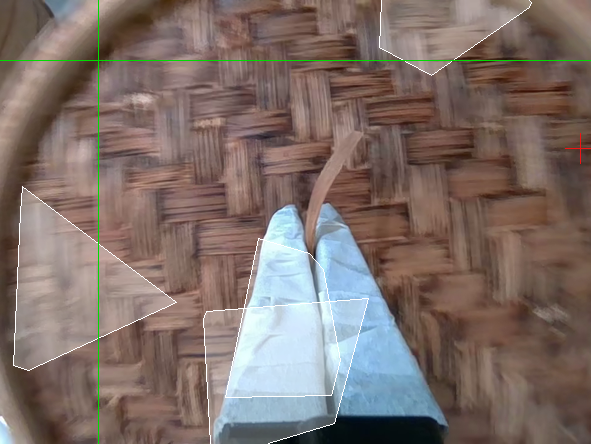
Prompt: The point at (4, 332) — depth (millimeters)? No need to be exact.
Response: Around 168 millimeters.

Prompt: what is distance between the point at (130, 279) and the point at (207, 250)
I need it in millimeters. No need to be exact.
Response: Around 36 millimeters.

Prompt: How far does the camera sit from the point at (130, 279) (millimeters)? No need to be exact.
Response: Around 170 millimeters.

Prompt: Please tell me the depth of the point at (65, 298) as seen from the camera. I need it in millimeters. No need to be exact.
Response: Around 170 millimeters.

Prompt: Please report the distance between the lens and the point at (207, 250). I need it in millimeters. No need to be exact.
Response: Around 169 millimeters.

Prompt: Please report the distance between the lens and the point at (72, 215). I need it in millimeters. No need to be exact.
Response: Around 171 millimeters.

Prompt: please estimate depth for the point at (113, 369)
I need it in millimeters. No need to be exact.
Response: Around 168 millimeters.

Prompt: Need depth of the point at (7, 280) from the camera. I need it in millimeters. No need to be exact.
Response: Around 170 millimeters.

